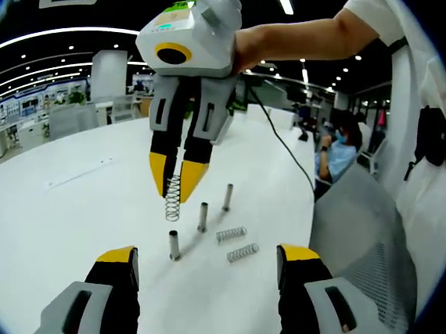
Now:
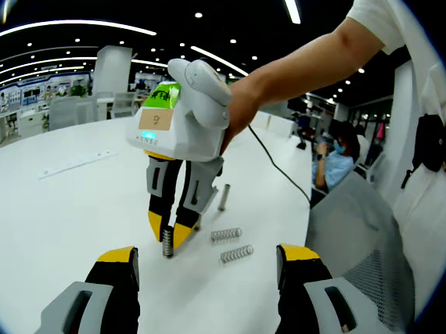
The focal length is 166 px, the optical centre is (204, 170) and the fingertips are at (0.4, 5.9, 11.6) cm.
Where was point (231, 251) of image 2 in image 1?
[237, 250]
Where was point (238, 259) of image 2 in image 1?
[244, 257]
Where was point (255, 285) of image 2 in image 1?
[260, 284]
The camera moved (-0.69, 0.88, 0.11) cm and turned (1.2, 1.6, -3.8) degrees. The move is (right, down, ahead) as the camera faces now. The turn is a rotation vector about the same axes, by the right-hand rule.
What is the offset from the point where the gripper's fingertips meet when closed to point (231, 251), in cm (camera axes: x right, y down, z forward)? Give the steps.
Match in image 1: (237, 250)
Lens distortion: small
Without the rotation = (237, 250) rotated by (-1.2, -1.6, 3.8) degrees = (227, 256)
Shift in y = 256 - 251 = 5 px, too small to triangulate
Estimated depth ≈ 24.1 cm
Right of the camera ≈ 4.2 cm
Down from the camera ≈ 12.9 cm
Offset = (right, down, depth) - fingertips = (4.2, 12.9, 24.1) - (0.4, 5.9, 11.6) = (3.8, 7.0, 12.5) cm
If I closed now, would that point be between the fingertips? no
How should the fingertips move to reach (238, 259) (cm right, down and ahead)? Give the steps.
Match in image 1: (244, 257)
Lens distortion: too large to triangulate
Estimated depth ≈ 23.1 cm
Right of the camera ≈ 5.3 cm
Down from the camera ≈ 13.9 cm
Offset = (right, down, depth) - fingertips = (5.3, 13.9, 23.1) - (0.4, 5.9, 11.6) = (4.9, 8.0, 11.5) cm
If I closed now, would that point be between the fingertips? no
